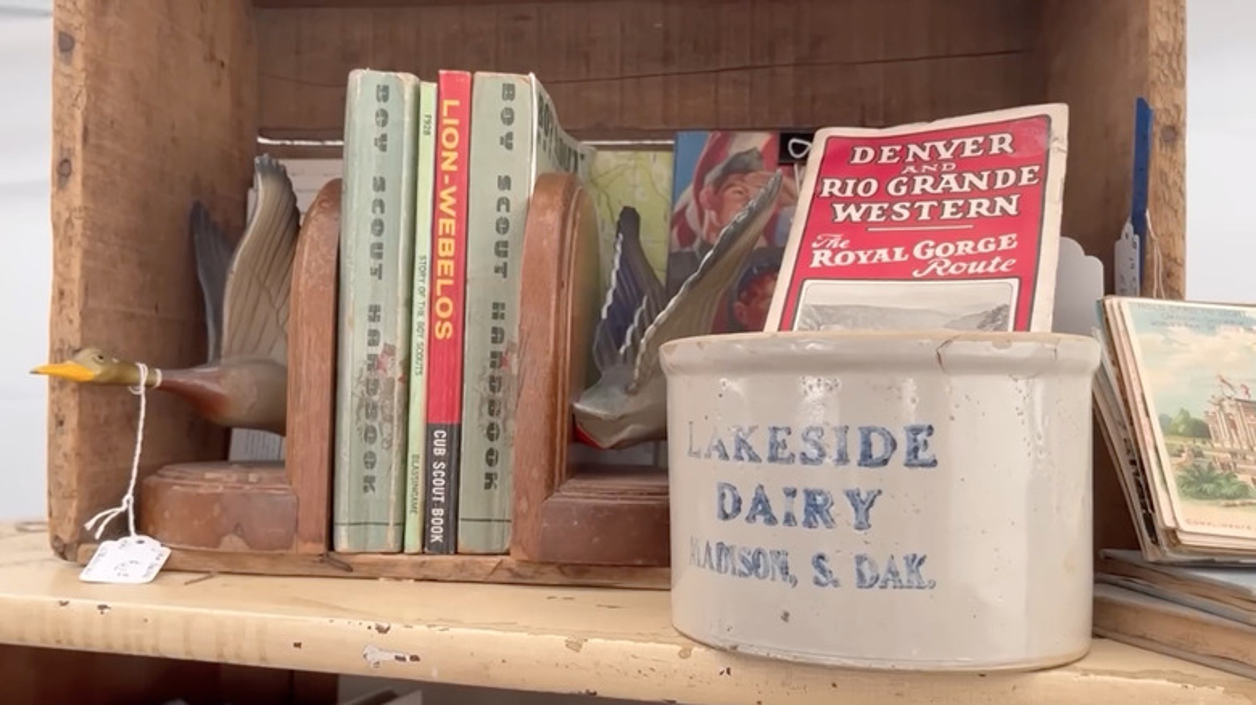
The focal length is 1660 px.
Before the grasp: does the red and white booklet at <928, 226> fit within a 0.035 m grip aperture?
no
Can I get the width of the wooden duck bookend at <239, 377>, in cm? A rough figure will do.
13 cm
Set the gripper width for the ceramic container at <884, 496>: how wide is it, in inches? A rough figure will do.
6 in
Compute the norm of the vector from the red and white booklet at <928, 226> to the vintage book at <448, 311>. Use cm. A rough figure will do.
20 cm
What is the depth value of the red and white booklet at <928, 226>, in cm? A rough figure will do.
69 cm
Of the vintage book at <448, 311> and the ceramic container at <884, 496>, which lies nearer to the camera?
the ceramic container
